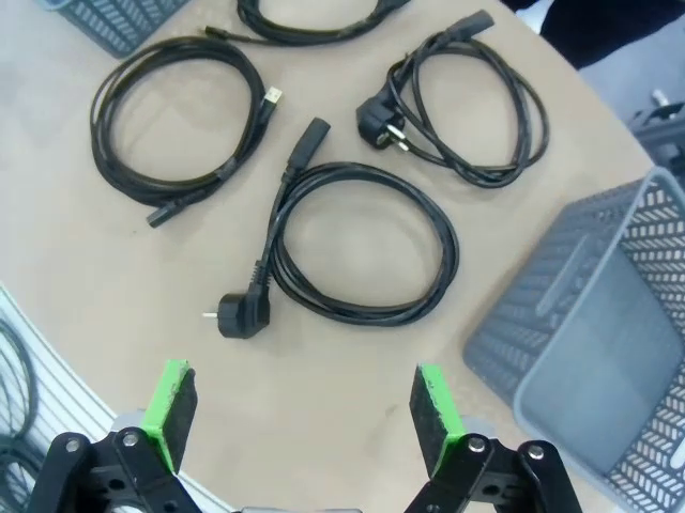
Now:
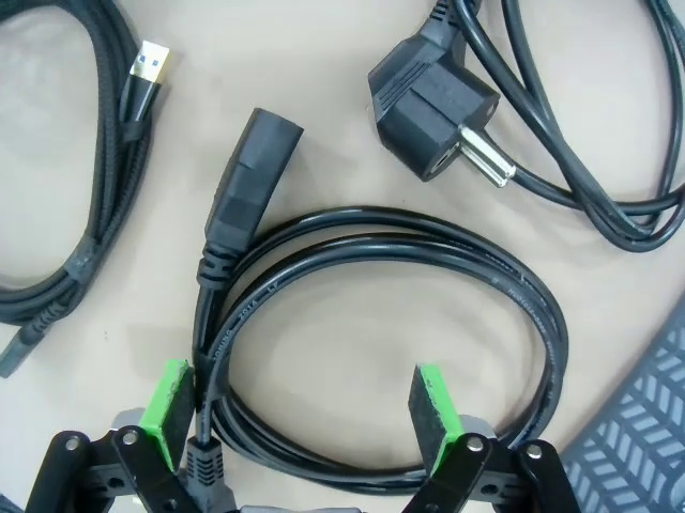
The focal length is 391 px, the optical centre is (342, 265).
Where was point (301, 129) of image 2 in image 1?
[330, 126]
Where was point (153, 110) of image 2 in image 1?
[270, 116]
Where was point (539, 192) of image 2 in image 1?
[428, 159]
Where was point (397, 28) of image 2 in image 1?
[370, 95]
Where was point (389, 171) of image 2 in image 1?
[363, 150]
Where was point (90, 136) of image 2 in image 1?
[237, 122]
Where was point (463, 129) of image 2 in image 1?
[388, 125]
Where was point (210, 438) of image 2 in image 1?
[267, 261]
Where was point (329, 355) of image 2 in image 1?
[331, 230]
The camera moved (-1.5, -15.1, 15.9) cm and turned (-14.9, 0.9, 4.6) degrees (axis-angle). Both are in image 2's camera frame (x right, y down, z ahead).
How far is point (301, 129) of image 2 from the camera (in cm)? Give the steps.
Same point in image 1: (330, 126)
Lens distortion: too large to triangulate
Estimated depth ≈ 11.4 cm
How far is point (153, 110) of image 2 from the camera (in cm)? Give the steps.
Same point in image 1: (270, 116)
Lens distortion: too large to triangulate
Estimated depth ≈ 12.4 cm
